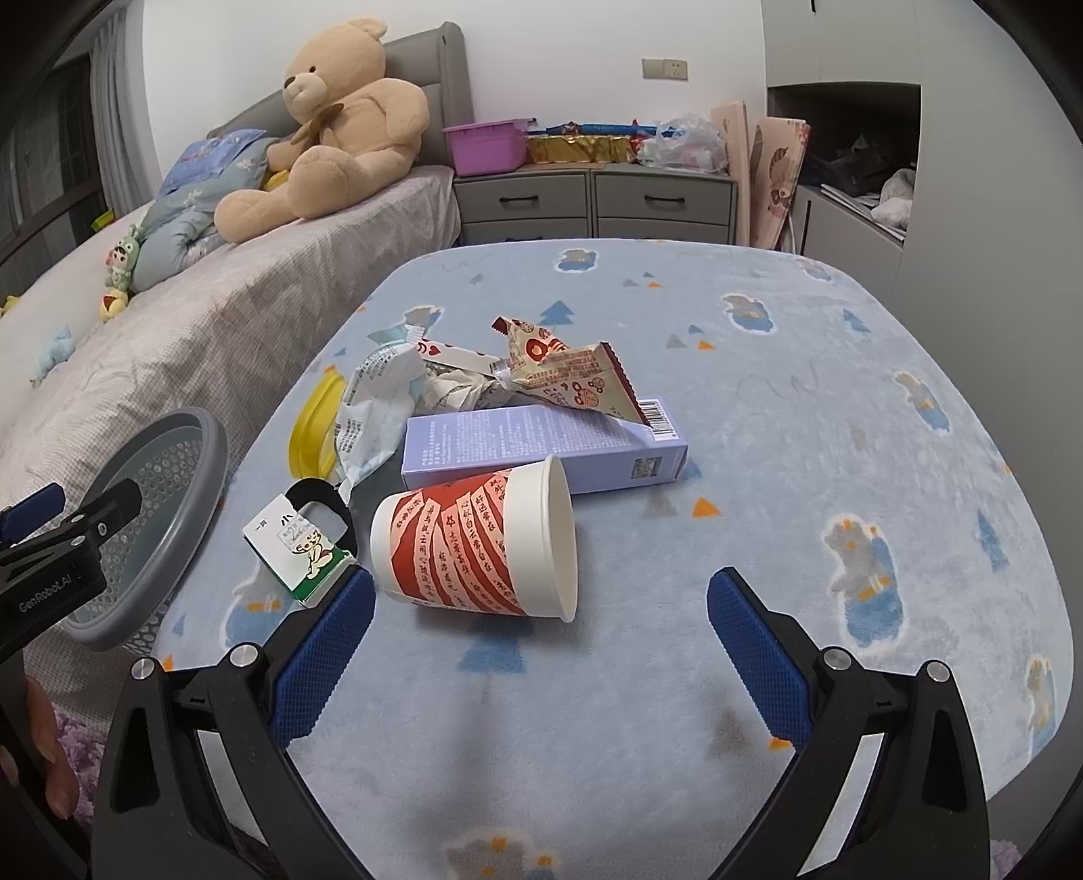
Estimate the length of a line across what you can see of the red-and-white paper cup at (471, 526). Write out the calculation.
Actual size ≈ 5.5 cm
Endpoints: (467, 477), (478, 610)
Size in the image = √((478 - 467)² + (610 - 477)²) = 133 px
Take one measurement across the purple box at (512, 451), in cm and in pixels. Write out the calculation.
Actual size ≈ 15.0 cm
Endpoints: (403, 456), (687, 443)
Size in the image = √((687 - 403)² + (456 - 443)²) = 284 px
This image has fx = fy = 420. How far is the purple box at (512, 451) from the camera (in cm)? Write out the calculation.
Distance from the camera = focal length · actual size / size in the image = 420 · 15.0 / 284 = 22.2 cm
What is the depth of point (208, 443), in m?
0.261
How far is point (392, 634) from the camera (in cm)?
18.3
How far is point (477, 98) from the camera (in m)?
1.195
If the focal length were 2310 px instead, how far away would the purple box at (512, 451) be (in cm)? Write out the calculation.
Distance from the camera = focal length · actual size / size in the image = 2310 · 15.0 / 284 = 122.0 cm
